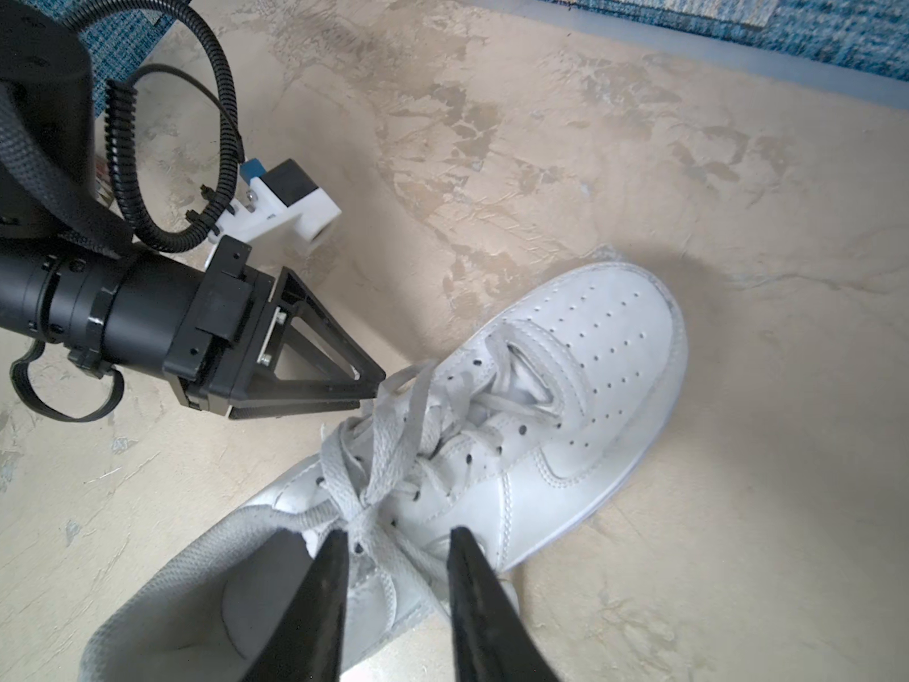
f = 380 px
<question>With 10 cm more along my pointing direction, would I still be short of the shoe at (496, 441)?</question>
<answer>No.</answer>
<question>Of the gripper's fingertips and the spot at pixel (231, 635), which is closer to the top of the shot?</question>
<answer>The gripper's fingertips.</answer>
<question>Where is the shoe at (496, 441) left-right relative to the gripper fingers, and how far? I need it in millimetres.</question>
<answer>42 right</answer>
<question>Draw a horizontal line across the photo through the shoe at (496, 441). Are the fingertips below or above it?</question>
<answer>Below.</answer>
